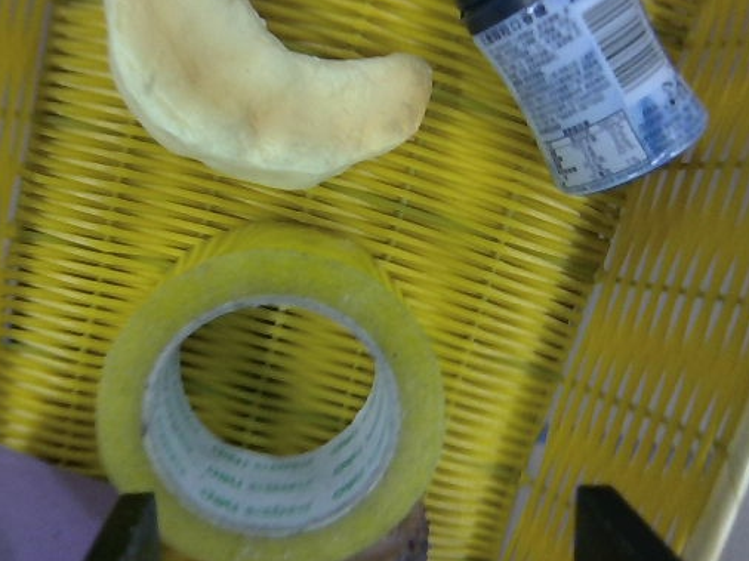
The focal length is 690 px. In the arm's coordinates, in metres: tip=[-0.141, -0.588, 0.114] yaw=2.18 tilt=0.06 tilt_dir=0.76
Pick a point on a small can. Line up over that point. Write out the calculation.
Small can: at (582, 49)
Spot straight below the gripper: (341, 362)
Gap right in the image ≈ 0.069 m
Gap up in the image ≈ 0.109 m
Image right, in the arm's axes = (cos(yaw), sin(yaw)) = (cos(2.18), sin(2.18)) = (-0.572, 0.820)
Image up, in the arm's axes = (-sin(yaw), cos(yaw)) = (-0.820, -0.572)
Move = gap right · image right + gap up · image up = 0.069 · (-0.572, 0.820) + 0.109 · (-0.820, -0.572) = (-0.129, -0.006) m
New position = tip + move = (-0.141, -0.588) + (-0.129, -0.006) = (-0.270, -0.594) m
Length of the move = √((-0.129)² + (-0.006)²) = 0.129 m
Lined up to begin with (within 0.02 m)? 0.129 ≥ 0.02, so no
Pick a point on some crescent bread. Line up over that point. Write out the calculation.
Crescent bread: at (250, 79)
Spot straight below the gripper: (341, 362)
Gap right in the image ≈ -0.027 m
Gap up in the image ≈ 0.104 m
Image right, in the arm's axes = (cos(yaw), sin(yaw)) = (cos(2.18), sin(2.18)) = (-0.572, 0.820)
Image up, in the arm's axes = (-sin(yaw), cos(yaw)) = (-0.820, -0.572)
Move = gap right · image right + gap up · image up = -0.027 · (-0.572, 0.820) + 0.104 · (-0.820, -0.572) = (-0.070, -0.082) m
New position = tip + move = (-0.141, -0.588) + (-0.070, -0.082) = (-0.211, -0.670) m
Length of the move = √((-0.070)² + (-0.082)²) = 0.108 m
Lined up to begin with (within 0.02 m)? 0.108 ≥ 0.02, so no
